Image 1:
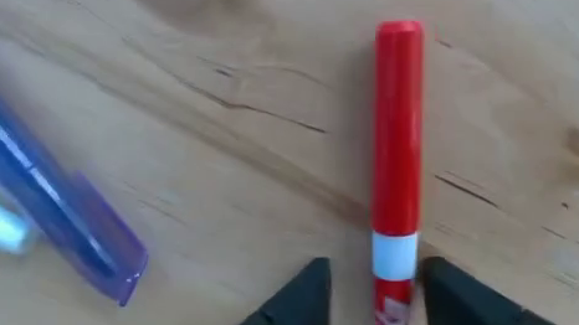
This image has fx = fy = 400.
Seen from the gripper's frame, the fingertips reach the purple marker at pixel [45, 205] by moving 6.8 cm to the left, 2.9 cm up and 2.4 cm back.
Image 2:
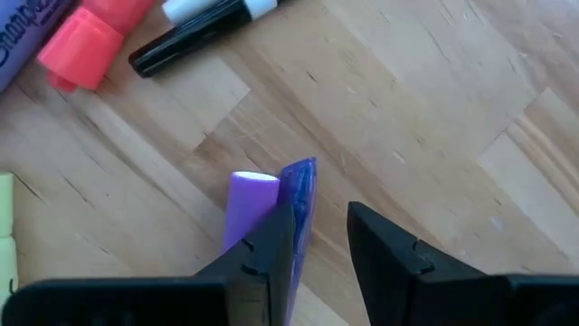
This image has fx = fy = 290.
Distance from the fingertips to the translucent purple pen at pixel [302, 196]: 1.1 cm.
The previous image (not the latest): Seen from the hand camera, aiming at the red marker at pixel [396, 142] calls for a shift up.
